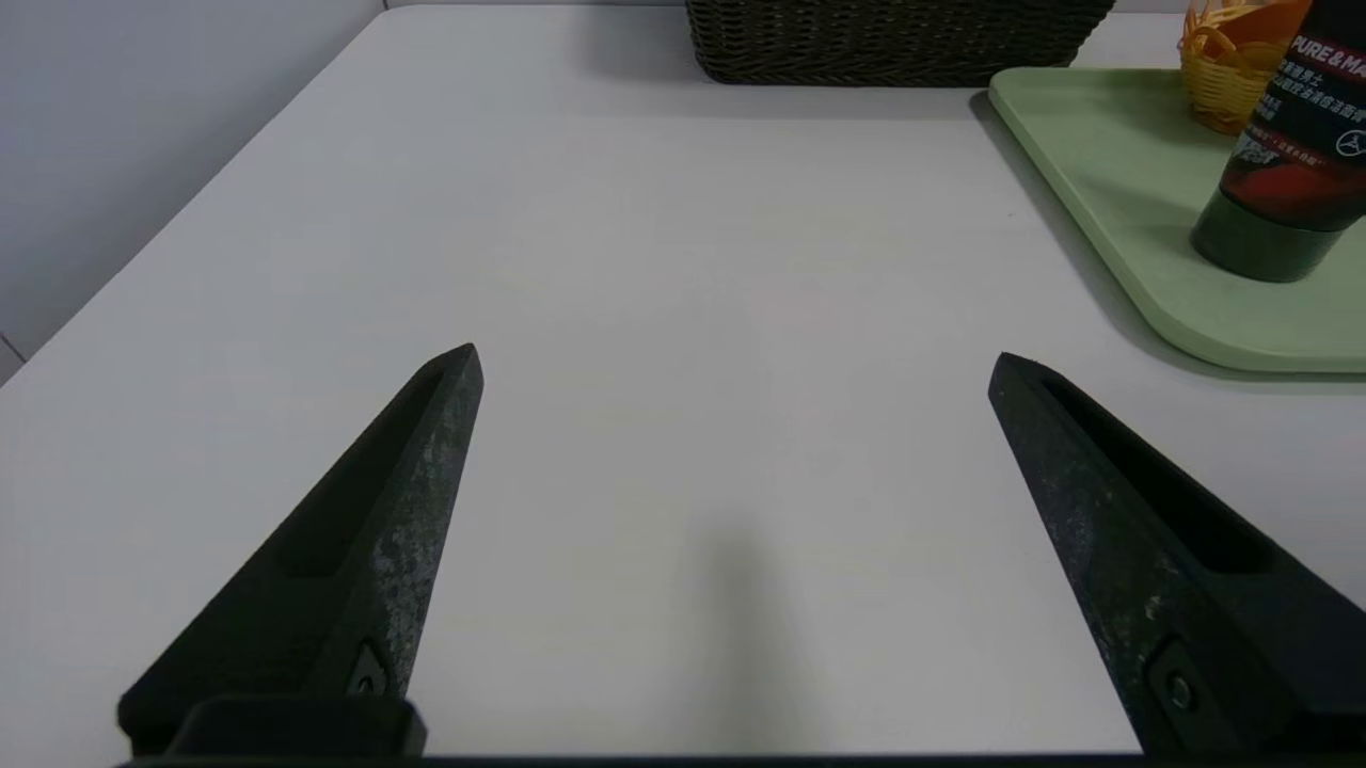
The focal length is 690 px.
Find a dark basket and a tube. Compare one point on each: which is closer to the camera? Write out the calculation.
Dark basket: pixel (765, 41), depth ≈ 41.0 cm
Tube: pixel (1287, 204), depth ≈ 26.7 cm
Comparison: 26.7 < 41.0
Closer to the camera: tube
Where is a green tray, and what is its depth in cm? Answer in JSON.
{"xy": [1122, 150], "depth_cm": 37.2}
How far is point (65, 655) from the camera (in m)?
0.179
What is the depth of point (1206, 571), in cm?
7.4
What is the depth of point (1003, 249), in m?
0.308
